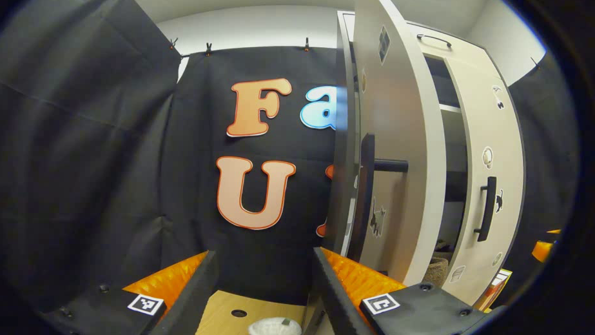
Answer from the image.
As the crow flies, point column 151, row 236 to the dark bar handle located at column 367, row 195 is 838mm.
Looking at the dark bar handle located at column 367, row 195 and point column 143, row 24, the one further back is point column 143, row 24.
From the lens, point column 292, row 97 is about 843mm away.
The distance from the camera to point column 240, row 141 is 843mm.
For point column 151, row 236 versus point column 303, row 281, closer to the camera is point column 151, row 236.
